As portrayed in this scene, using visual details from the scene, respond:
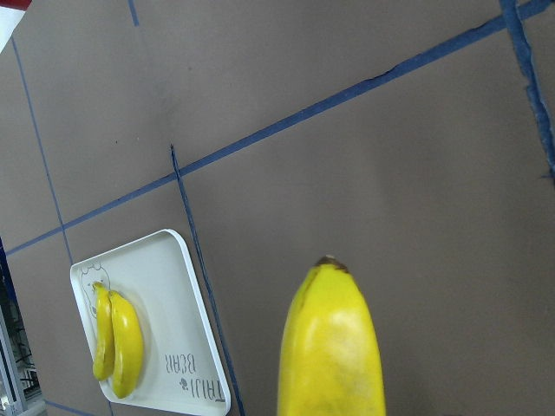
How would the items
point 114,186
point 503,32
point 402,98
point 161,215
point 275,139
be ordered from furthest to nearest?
point 114,186 > point 161,215 > point 275,139 > point 402,98 > point 503,32

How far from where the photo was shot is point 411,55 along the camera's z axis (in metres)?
0.317

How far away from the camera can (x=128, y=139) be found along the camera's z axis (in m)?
0.592

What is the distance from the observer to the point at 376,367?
0.438ft

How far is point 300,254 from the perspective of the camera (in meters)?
0.421

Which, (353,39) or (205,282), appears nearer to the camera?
(353,39)

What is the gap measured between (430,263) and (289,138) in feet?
0.590

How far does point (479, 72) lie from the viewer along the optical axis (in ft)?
0.949

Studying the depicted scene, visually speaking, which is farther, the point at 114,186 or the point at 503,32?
the point at 114,186

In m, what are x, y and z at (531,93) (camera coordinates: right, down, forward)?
(0.172, -0.077, 0.271)

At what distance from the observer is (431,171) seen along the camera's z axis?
322 millimetres

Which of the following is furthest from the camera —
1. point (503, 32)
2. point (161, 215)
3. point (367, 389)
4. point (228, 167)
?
point (161, 215)

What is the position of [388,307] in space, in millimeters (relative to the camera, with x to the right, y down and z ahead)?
(101, 92, 366)

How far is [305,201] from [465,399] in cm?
22.2

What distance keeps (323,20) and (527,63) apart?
0.173m

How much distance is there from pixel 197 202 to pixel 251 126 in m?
0.136

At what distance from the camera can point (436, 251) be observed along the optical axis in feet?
1.083

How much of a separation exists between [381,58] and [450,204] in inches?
5.22

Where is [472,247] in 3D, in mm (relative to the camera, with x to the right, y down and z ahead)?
(151, 32, 312)

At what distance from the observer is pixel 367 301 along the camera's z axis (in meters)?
0.379

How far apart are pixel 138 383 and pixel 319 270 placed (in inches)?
25.71

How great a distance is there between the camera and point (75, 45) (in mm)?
643

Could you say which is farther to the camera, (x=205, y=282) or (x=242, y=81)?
(x=205, y=282)
